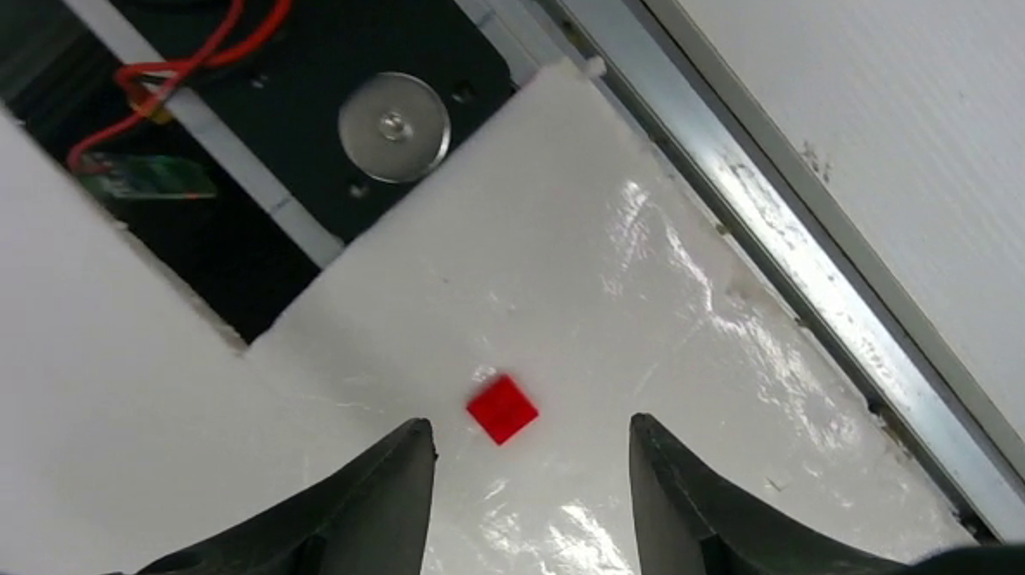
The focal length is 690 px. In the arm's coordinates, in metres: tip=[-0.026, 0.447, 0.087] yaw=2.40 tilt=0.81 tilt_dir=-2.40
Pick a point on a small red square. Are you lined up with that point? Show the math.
Small red square: pixel (500, 408)
Spot straight below the gripper: (520, 392)
Gap right in the picture ≈ -0.005 m
Gap up in the picture ≈ -0.005 m
Picture right, in the arm's axes = (cos(yaw), sin(yaw)) = (cos(2.40), sin(2.40)) = (-0.737, 0.675)
Picture up, in the arm's axes = (-sin(yaw), cos(yaw)) = (-0.675, -0.737)
Move = gap right × picture right + gap up × picture up = -0.005 × (-0.737, 0.675) + (-0.005) × (-0.675, -0.737) = (0.007, 0.000) m
New position = tip + move = (-0.026, 0.447) + (0.007, 0.000) = (-0.019, 0.447) m
Length of the move = √(0.007² + 0.000²) = 0.007 m
Lined up (within 0.02 m)? 0.007 < 0.02, so yes
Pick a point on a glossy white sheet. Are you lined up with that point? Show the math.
Glossy white sheet: pixel (548, 261)
Spot straight below the gripper: (520, 392)
Gap right in the picture ≈ 0.010 m
Gap up in the picture ≈ 0.040 m
Picture right, in the arm's axes = (cos(yaw), sin(yaw)) = (cos(2.40), sin(2.40)) = (-0.737, 0.675)
Picture up, in the arm's axes = (-sin(yaw), cos(yaw)) = (-0.675, -0.737)
Move = gap right × picture right + gap up × picture up = 0.010 × (-0.737, 0.675) + 0.040 × (-0.675, -0.737) = (-0.034, -0.023) m
New position = tip + move = (-0.026, 0.447) + (-0.034, -0.023) = (-0.060, 0.424) m
Length of the move = √((-0.034)² + (-0.023)²) = 0.041 m
Lined up (within 0.02 m)? 0.041 ≥ 0.02, so no
